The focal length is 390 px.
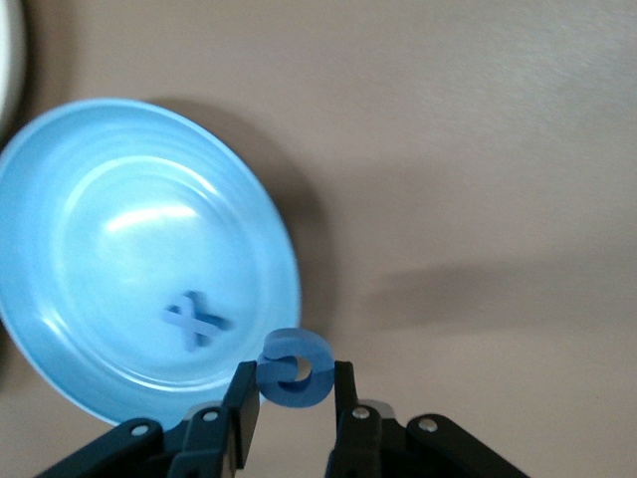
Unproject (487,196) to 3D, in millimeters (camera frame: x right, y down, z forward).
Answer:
(81, -22, 188)

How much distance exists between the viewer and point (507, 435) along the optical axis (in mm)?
215

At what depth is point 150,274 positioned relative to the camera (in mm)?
236

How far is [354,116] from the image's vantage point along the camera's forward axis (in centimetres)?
19.3

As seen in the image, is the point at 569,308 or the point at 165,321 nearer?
the point at 569,308

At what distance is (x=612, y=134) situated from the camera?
0.561 ft

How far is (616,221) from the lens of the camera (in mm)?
179

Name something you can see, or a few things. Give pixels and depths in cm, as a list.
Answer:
- blue letter (294, 368): 14.6 cm

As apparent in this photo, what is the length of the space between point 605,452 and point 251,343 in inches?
7.94

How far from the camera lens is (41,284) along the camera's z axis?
24.6cm

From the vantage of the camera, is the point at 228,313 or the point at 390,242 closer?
the point at 390,242

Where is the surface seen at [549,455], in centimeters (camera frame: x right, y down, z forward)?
(12.7, 11.9, 21.2)

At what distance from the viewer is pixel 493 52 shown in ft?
0.569

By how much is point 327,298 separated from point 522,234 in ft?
0.347

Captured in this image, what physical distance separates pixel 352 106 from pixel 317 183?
4.3 centimetres

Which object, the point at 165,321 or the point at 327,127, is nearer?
the point at 327,127

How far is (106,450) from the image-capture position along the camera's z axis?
9.9 centimetres

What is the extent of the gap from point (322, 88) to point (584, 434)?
0.229 meters
